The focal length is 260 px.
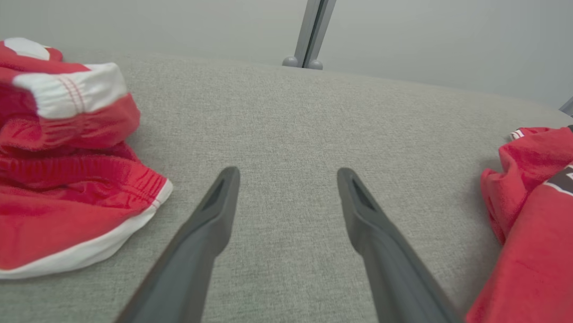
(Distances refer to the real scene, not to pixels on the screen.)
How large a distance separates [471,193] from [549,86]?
1012 millimetres

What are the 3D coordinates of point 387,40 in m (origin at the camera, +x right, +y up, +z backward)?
(0.270, 0.325, -0.677)

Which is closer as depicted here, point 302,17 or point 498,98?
point 498,98

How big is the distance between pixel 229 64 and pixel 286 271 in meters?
0.287

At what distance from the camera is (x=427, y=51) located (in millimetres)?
711

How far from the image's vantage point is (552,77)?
32.35 inches

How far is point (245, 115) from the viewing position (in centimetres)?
26.6

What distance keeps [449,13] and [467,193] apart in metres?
0.620

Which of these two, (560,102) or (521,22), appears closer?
(521,22)

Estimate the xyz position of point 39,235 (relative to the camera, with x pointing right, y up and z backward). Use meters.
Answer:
(-0.123, -0.037, -0.129)

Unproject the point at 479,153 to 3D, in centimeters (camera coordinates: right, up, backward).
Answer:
(23.0, 1.0, -29.7)

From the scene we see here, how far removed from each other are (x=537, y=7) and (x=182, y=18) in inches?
36.32

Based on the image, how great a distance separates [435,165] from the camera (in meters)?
0.265

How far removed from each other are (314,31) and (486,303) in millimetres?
653

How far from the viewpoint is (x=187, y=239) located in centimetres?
7.4

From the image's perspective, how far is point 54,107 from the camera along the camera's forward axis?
4.25 inches

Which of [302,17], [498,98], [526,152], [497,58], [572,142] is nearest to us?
[572,142]

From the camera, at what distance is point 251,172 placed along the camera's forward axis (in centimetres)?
21.5

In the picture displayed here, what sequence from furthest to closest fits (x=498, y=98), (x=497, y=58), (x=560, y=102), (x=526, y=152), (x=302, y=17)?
(x=560, y=102)
(x=497, y=58)
(x=302, y=17)
(x=498, y=98)
(x=526, y=152)

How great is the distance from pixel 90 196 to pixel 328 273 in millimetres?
155

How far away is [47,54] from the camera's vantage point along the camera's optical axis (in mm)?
255

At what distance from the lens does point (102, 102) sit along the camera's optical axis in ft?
0.418

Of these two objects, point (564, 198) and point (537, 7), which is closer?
point (564, 198)
